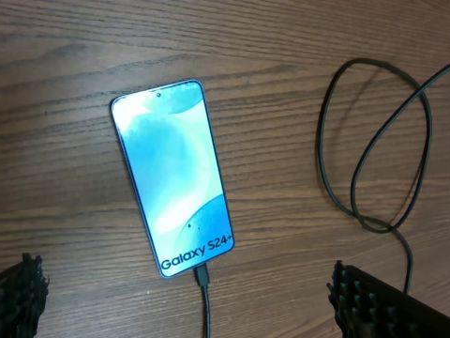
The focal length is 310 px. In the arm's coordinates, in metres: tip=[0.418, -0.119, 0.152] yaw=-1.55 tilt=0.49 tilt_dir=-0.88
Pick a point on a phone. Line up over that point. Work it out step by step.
Phone: at (159, 114)
Where the gripper would land: (110, 181)
Error right in the picture ≈ 0.037 m
Error up in the picture ≈ 0.053 m
Picture right, in the arm's axes = (cos(yaw), sin(yaw)) = (cos(-1.55), sin(-1.55)) = (0.021, -1.000)
Picture up, in the arm's axes = (-sin(yaw), cos(yaw)) = (1.000, 0.021)
Move = error right · picture right + error up · picture up = 0.037 · (0.021, -1.000) + 0.053 · (1.000, 0.021) = (0.054, -0.036) m
Target = tip + move = (0.418, -0.119) + (0.054, -0.036) = (0.472, -0.155) m
Length of the move = √(0.054² + (-0.036)²) = 0.065 m
Lined up before the move (within 0.02 m)? 0.065 ≥ 0.02, so no
